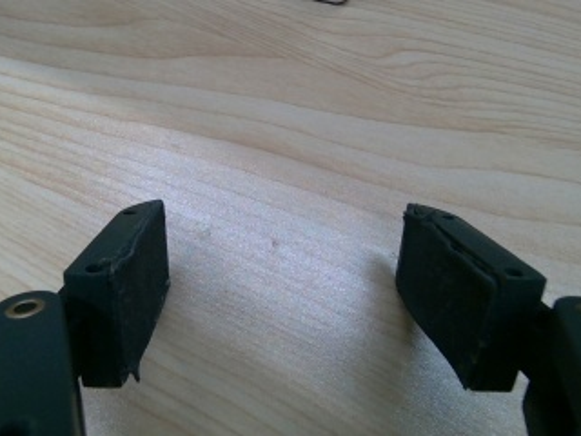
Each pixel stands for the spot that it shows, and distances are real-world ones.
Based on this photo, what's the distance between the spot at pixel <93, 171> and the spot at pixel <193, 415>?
0.077m
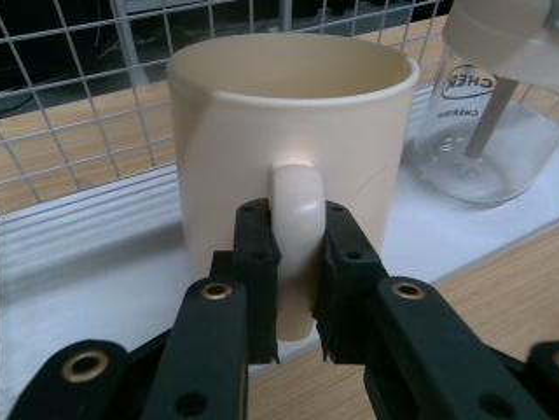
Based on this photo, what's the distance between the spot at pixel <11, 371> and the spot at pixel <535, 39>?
0.262m
